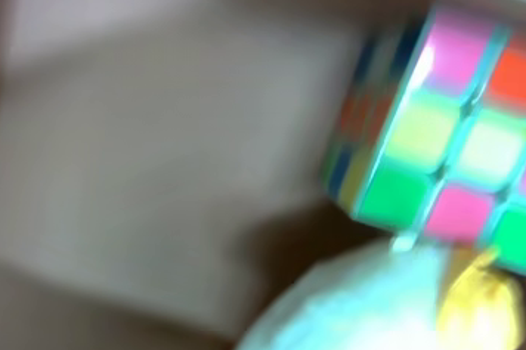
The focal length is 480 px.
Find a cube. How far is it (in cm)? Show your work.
Location: (486, 107)
Endpoints: (445, 239), (514, 29)
Span in the image = sqrt((514 - 445)^2 + (239 - 29)^2) = 221 px
Real span ≈ 5.5 cm
Distance from the camera = focal length * real span / span in the image = 480 * 5.5 / 221 = 11.9 cm
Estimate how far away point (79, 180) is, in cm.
19.2
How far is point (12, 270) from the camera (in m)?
0.20
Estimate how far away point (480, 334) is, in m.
0.12
